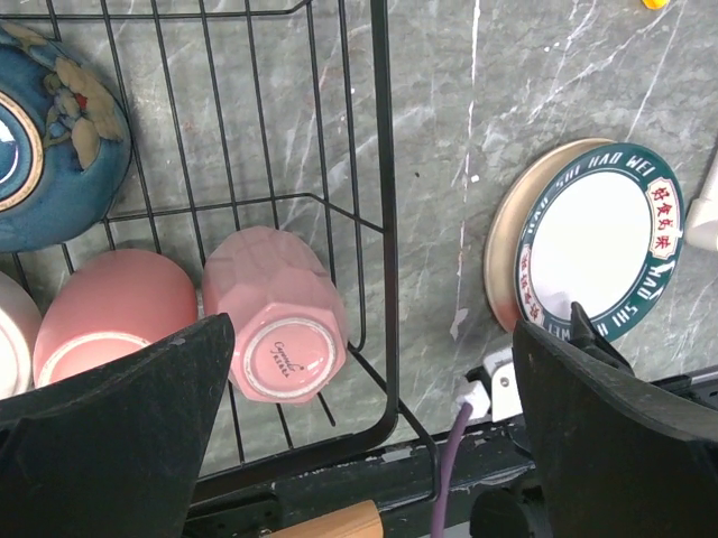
Prompt: How far into the scene is the spot at [664, 300], counting from the camera? (in centimetres) Return JSON.
Response: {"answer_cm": 53.1}

Prompt: How far into the scene is the spot at [451, 325], counting from the camera? (in centimetres) Return JSON.
Response: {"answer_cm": 44.8}

Prompt: How far into the scene is the spot at [346, 497], counting from the camera? (in centimetres) Return JSON.
Response: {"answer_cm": 46.8}

Prompt: How far into the scene is the spot at [549, 355], counting from the camera? (in centimetres) Return JSON.
Response: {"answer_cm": 11.3}

Prompt: How far into the scene is the spot at [6, 214], counting from the camera? (in centimetres) Return JSON.
Response: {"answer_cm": 23.8}

Prompt: How far into the scene is the spot at [414, 248], counting from the camera? (in centimetres) Return JSON.
Response: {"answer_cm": 41.1}

